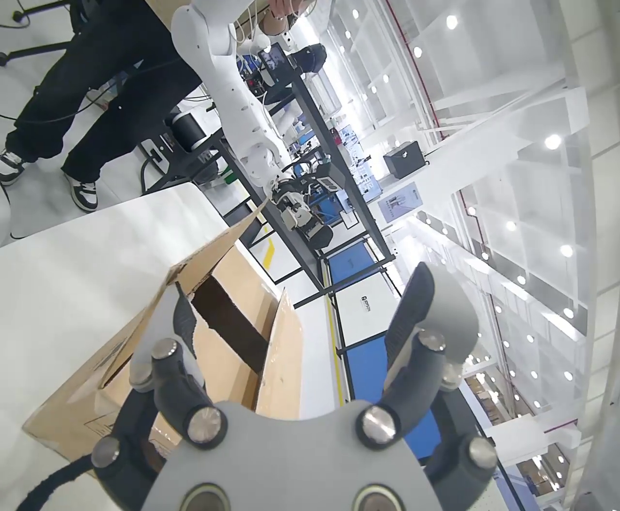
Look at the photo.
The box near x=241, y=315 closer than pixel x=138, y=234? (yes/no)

yes

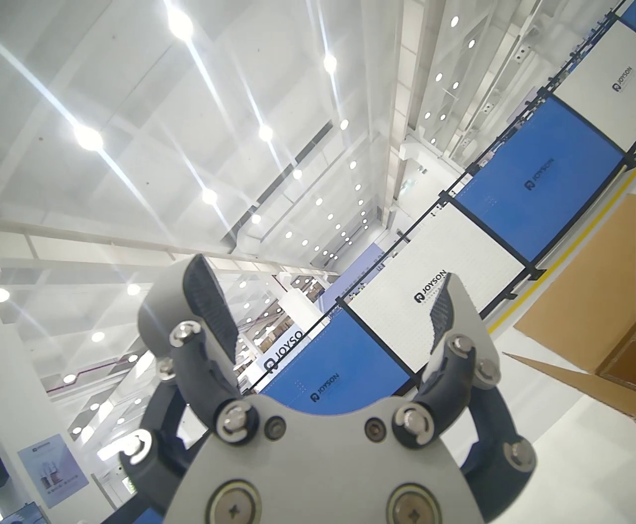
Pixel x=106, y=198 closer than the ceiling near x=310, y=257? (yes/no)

yes

